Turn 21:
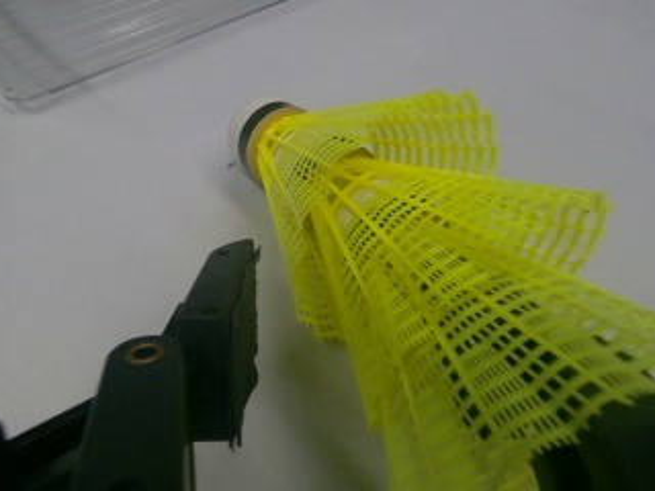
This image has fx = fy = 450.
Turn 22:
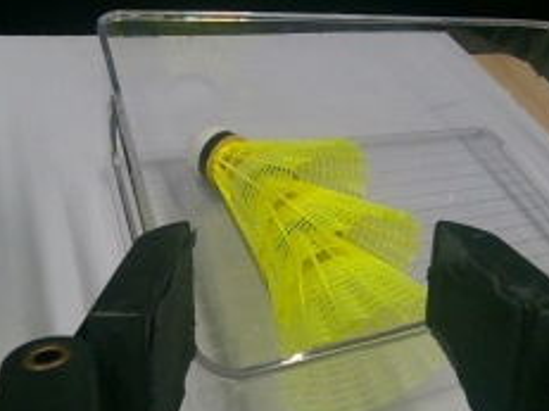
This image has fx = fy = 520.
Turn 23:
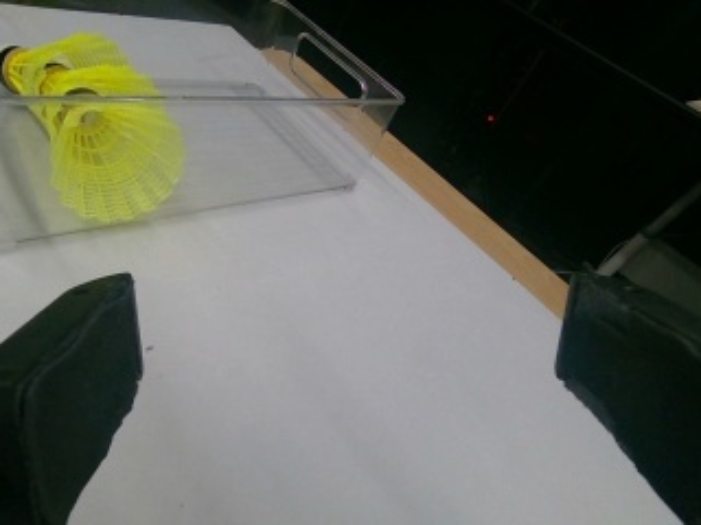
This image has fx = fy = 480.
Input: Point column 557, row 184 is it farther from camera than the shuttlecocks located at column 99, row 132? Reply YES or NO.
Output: YES.
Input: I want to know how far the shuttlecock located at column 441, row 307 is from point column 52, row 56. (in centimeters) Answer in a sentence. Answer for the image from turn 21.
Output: The distance from the shuttlecock located at column 441, row 307 to point column 52, row 56 is 20.2 cm.
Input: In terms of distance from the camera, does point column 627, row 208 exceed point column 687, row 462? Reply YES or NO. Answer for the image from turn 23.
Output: YES.
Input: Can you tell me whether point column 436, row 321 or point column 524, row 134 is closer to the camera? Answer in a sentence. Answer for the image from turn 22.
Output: Point column 436, row 321 and point column 524, row 134 differ in depth, and the closer of them is point column 436, row 321.
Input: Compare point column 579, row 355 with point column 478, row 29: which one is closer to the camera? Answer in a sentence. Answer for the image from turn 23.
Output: Between point column 579, row 355 and point column 478, row 29, the one that comes first in depth is point column 579, row 355.
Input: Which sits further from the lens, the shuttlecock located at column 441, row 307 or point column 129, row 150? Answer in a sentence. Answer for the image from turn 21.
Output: Between point column 129, row 150 and the shuttlecock located at column 441, row 307, the more distant from the lens is point column 129, row 150.
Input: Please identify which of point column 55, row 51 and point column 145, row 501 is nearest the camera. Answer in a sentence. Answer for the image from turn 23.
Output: Of point column 55, row 51 and point column 145, row 501, the one in front from the camera's view is point column 145, row 501.
